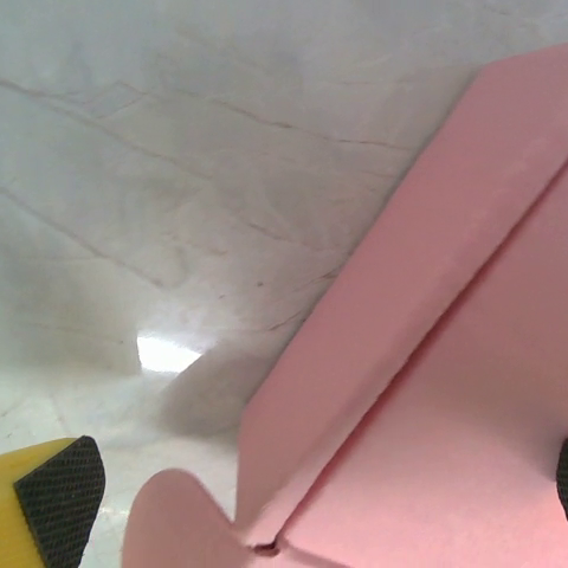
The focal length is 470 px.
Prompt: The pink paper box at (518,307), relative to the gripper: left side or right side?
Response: Right

